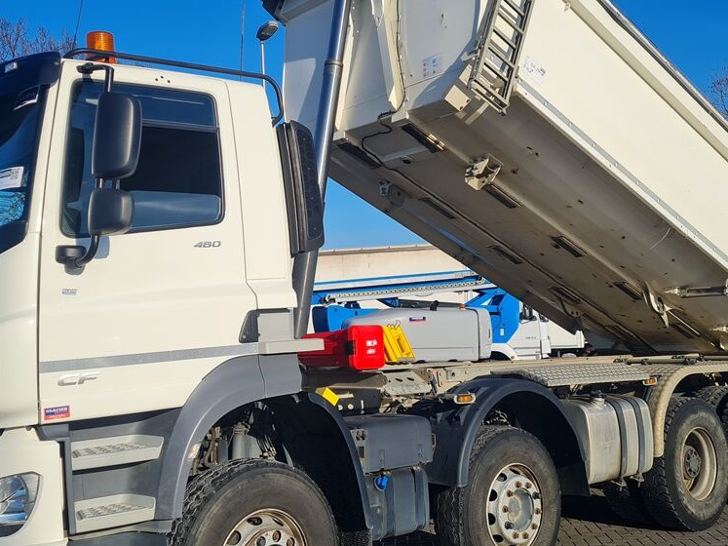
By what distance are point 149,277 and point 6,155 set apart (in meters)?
0.92

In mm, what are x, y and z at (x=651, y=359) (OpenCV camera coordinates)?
(2583, 772, 7840)

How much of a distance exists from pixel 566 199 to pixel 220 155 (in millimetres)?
3119

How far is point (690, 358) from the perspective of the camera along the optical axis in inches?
318

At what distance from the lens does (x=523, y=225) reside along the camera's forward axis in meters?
7.11

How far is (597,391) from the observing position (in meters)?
7.18

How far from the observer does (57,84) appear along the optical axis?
4016 millimetres

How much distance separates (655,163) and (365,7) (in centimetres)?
255

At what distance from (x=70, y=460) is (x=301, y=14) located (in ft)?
13.8

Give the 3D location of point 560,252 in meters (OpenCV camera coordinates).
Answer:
(1.68, -0.18, 7.39)

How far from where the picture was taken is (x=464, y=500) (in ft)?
17.8

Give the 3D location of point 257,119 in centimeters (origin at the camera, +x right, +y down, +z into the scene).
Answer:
(-60, -86, 474)

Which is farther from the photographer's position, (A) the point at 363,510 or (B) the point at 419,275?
(B) the point at 419,275

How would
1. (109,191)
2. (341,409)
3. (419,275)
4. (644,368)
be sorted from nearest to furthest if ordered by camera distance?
(109,191)
(341,409)
(644,368)
(419,275)

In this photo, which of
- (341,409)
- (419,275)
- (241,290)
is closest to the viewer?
(241,290)

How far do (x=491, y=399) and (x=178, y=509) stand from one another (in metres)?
2.40

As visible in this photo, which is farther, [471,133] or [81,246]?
[471,133]

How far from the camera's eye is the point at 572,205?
6.65m

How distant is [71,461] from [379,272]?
83.9 ft

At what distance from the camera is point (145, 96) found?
430cm

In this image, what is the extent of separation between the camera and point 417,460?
5.28 meters

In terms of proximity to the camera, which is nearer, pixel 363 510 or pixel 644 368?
pixel 363 510

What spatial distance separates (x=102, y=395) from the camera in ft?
12.8
